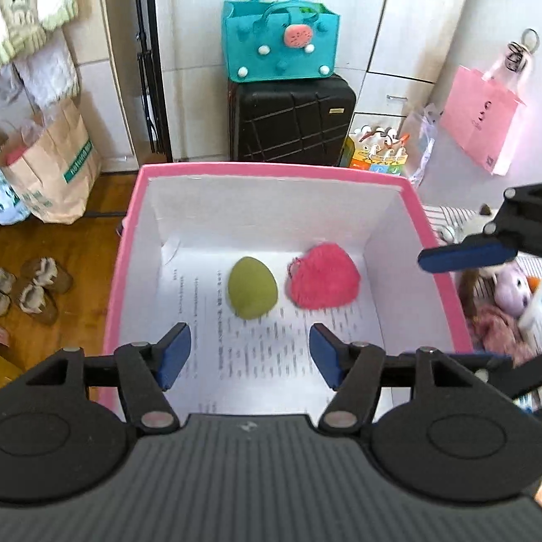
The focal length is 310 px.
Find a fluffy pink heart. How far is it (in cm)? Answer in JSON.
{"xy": [324, 276], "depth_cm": 25.4}
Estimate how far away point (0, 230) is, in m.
1.058
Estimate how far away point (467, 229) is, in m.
0.295
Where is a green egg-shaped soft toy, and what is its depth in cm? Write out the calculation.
Location: (252, 288)
Opposite edges: (237, 262), (264, 315)
Apparent size = √((264 − 237)² + (315 − 262)²) = 59 px
Physical size ≈ 4.9 cm
Depth = focal length × physical size ÷ apparent size = 310 × 4.9 ÷ 59 = 25.7 cm
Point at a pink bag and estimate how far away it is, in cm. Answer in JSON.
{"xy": [483, 117], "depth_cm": 68.4}
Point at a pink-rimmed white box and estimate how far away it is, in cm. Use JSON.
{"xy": [129, 234], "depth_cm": 17.7}
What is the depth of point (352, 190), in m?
0.227
